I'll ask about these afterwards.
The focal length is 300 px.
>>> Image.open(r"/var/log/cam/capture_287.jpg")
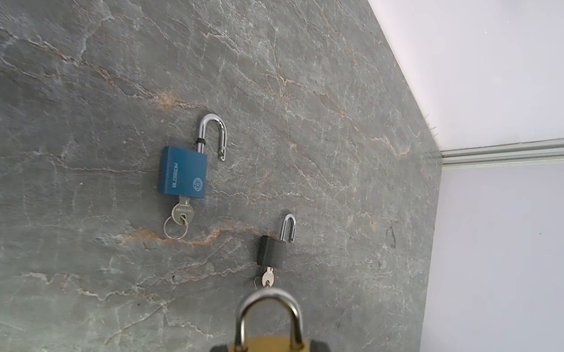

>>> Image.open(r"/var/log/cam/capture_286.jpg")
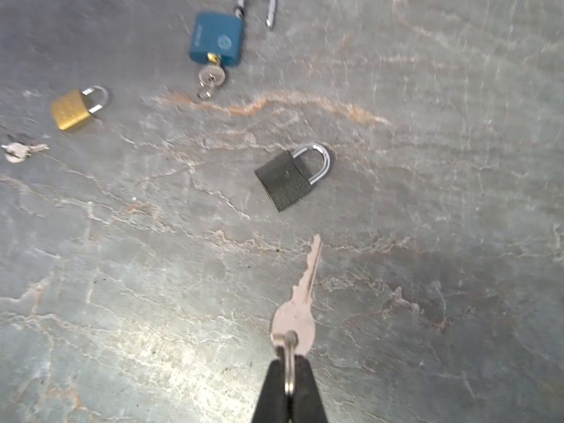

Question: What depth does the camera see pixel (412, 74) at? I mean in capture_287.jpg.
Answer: 662 millimetres

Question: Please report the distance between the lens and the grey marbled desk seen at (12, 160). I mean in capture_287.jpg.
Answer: 164 millimetres

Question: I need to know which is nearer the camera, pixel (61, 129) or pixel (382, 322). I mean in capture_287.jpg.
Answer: pixel (61, 129)

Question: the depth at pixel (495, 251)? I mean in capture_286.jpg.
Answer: 197 millimetres

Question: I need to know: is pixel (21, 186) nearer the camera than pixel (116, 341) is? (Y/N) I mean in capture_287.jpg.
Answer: Y

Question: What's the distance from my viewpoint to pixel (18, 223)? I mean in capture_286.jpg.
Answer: 230 millimetres

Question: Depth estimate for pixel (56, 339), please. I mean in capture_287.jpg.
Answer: 173 millimetres

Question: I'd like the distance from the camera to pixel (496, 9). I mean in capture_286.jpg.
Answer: 232 millimetres

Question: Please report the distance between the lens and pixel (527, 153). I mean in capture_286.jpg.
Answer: 208 millimetres

